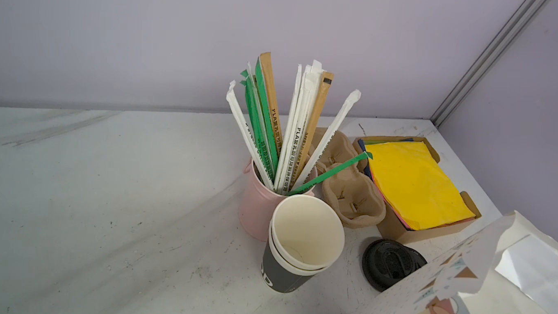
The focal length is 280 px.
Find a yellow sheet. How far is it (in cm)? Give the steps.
Pixel: (410, 179)
Opposite edges: (384, 142), (443, 224)
Span in pixels = sqrt((443 - 384)**2 + (224 - 142)**2) = 101 px
True span ~ 19.4 cm
Distance = focal length * true span / span in pixels = 280 * 19.4 / 101 = 53.8 cm
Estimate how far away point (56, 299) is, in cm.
31.4
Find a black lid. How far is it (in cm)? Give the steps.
Pixel: (391, 261)
Opposite edges: (364, 275), (408, 247)
Span in pixels = sqrt((408 - 364)**2 + (275 - 247)**2) = 52 px
True span ~ 8.7 cm
Distance = focal length * true span / span in pixels = 280 * 8.7 / 52 = 46.8 cm
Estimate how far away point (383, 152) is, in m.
0.584
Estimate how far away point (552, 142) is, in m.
0.625
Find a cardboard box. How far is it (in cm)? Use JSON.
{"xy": [391, 227], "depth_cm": 48.8}
